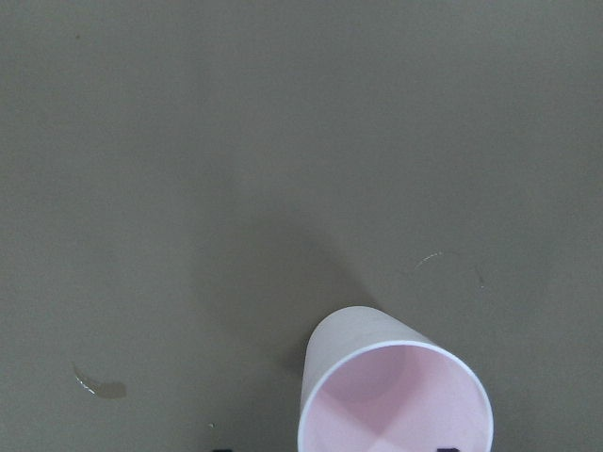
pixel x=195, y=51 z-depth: 227 millimeters
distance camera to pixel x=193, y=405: 249 millimeters
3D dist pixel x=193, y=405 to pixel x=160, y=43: 197 millimeters
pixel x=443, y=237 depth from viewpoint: 248 millimeters
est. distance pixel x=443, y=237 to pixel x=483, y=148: 54 millimeters
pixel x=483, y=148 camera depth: 243 millimeters
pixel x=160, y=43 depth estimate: 225 millimeters
